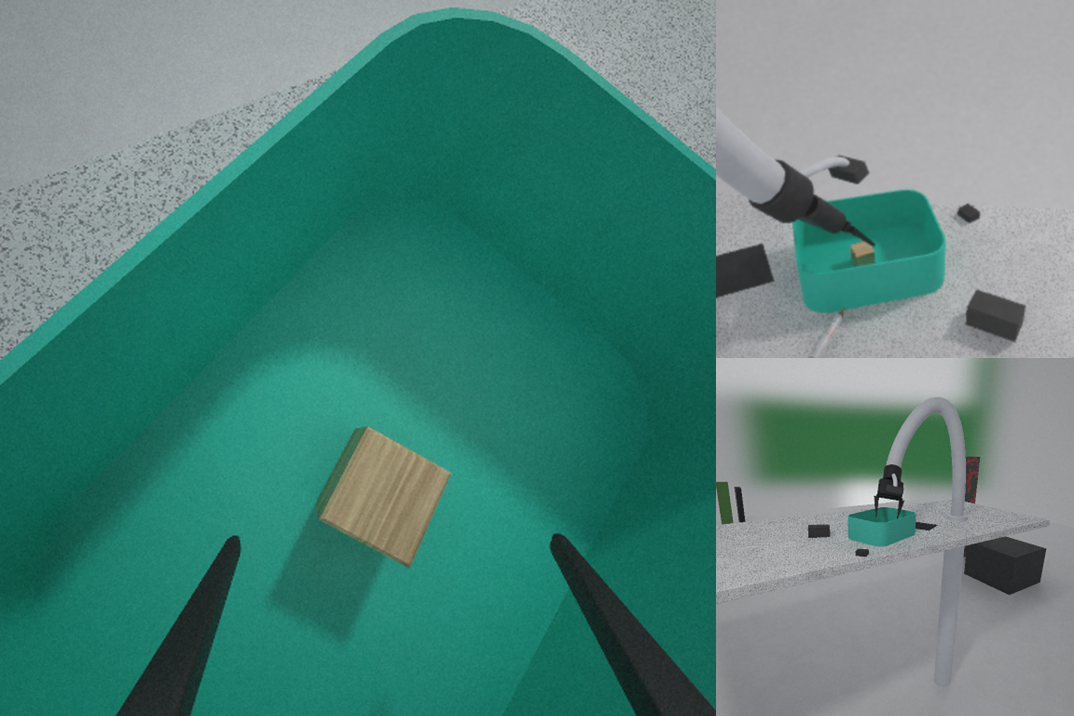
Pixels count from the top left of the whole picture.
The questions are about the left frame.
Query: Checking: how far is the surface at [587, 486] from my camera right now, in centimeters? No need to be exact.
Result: About 15 cm from the camera.
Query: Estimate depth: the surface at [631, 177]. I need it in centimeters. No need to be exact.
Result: Estimated at 11 cm.
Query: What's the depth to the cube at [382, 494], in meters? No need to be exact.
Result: Around 0.11 m.
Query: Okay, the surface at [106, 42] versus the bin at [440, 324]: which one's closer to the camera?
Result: The bin at [440, 324] is in front.
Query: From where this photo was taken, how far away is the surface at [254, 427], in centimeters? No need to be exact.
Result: I'd say 14 cm.
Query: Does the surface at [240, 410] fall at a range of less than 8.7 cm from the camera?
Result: Nope.
